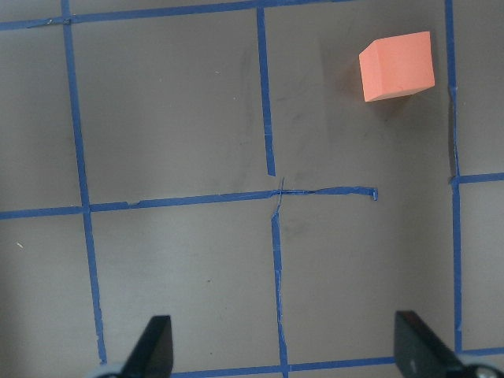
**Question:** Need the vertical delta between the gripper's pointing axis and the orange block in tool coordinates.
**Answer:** Up 172 mm

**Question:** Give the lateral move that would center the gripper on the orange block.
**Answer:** Right 144 mm

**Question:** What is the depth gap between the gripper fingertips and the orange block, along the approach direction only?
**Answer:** Approximately 265 mm

